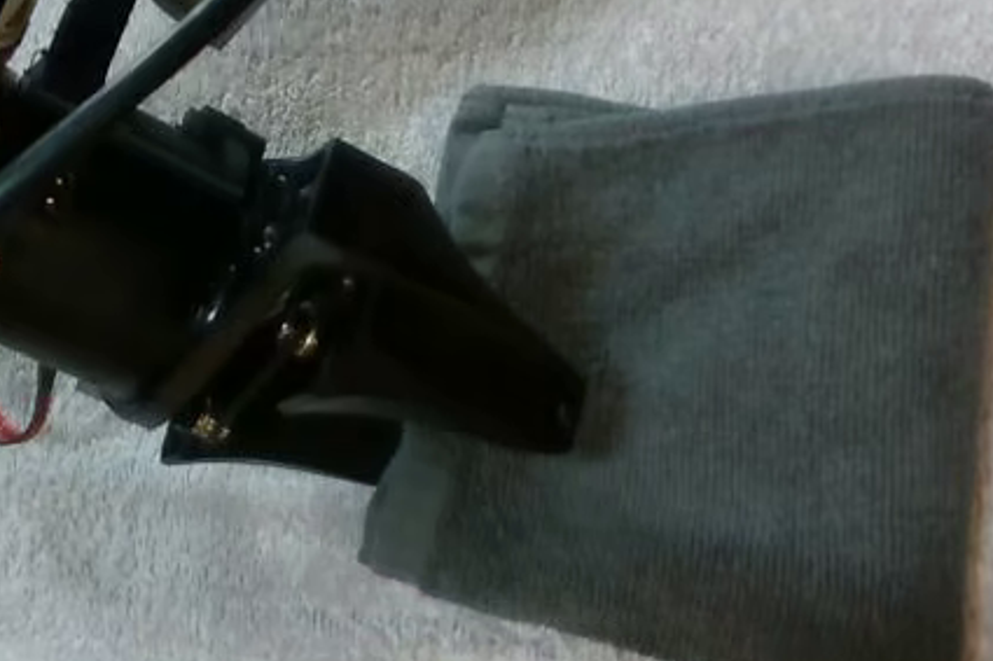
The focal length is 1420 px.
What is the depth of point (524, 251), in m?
0.371
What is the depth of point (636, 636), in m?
0.342
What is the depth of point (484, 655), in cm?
35.7
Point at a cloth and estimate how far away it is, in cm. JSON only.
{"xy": [758, 269], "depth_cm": 35.1}
